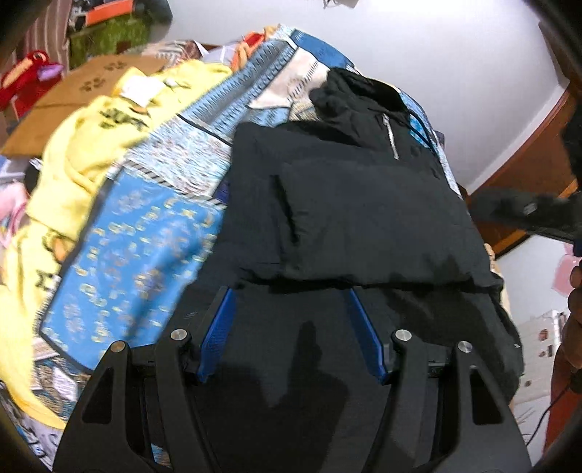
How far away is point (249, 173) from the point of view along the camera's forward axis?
245 mm

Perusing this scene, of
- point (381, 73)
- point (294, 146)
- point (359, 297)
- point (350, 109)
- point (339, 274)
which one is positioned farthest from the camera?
point (381, 73)

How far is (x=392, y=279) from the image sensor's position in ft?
0.63

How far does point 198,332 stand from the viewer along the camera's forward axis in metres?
0.07

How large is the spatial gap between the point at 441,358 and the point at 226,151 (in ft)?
1.06

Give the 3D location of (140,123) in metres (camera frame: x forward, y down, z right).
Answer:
(0.203, -0.136, -0.185)

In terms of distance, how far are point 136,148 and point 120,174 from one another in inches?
1.70

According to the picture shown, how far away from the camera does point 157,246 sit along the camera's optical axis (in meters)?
0.17

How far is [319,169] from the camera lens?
0.725ft

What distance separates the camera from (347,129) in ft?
1.01

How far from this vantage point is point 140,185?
0.612ft

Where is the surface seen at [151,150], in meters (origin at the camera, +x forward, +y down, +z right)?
(0.216, -0.100, -0.167)

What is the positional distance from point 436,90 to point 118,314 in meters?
1.83

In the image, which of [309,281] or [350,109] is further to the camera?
[350,109]

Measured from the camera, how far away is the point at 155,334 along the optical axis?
152 millimetres

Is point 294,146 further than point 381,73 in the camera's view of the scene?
No

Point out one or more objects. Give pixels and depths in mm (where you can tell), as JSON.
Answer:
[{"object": "black hoodie", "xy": [364, 218]}, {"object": "patterned bedspread", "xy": [146, 236], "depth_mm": 168}]

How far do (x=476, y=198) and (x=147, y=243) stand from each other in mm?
2497
